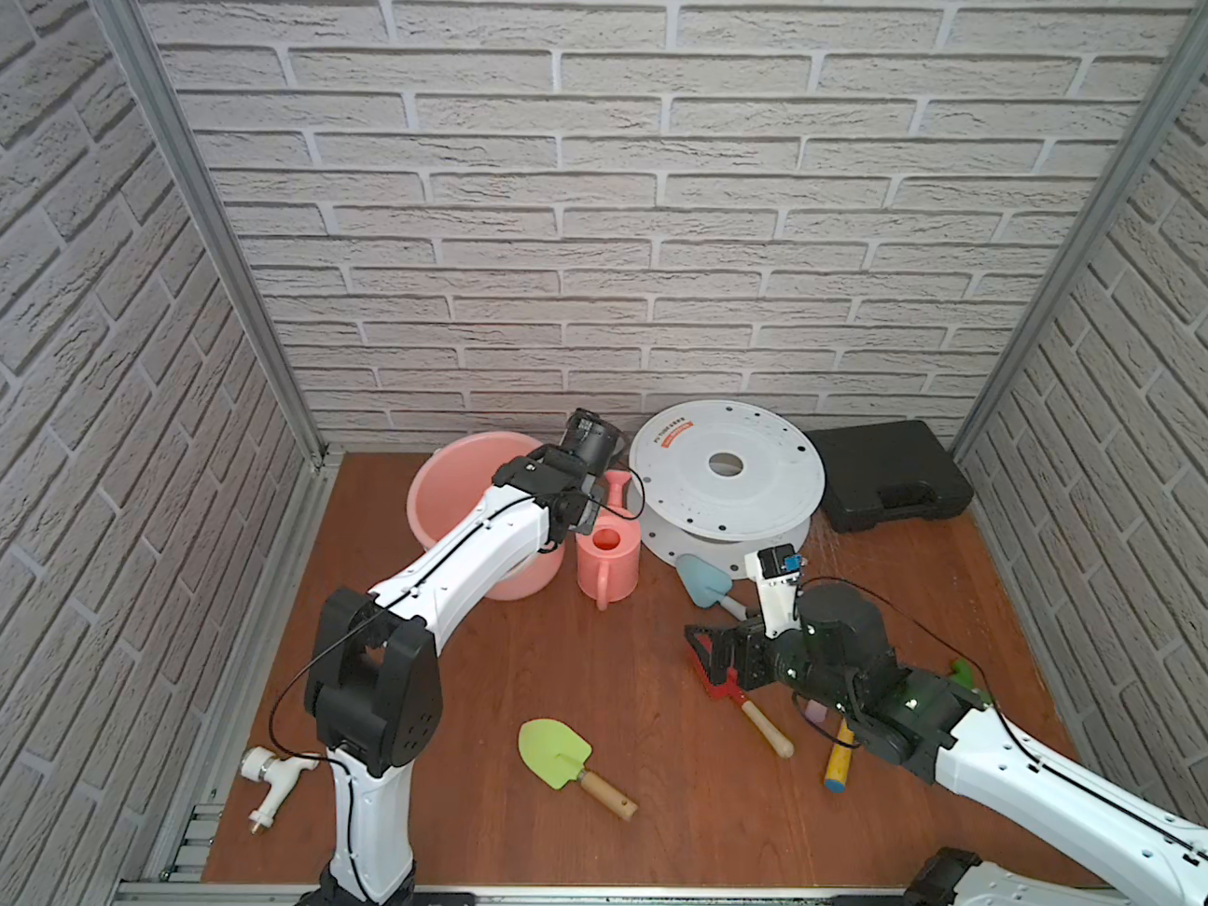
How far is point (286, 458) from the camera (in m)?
1.187
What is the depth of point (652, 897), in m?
0.787
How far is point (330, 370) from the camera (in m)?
1.138
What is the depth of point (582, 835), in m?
0.823
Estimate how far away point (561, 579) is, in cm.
102.3
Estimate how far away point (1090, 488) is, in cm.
93.4
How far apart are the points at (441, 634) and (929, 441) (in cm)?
98.4
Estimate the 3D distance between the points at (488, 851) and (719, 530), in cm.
52.4
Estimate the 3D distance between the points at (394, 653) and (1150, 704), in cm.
90.4
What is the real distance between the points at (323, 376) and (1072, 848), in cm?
115.2
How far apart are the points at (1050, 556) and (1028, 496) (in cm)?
10.2
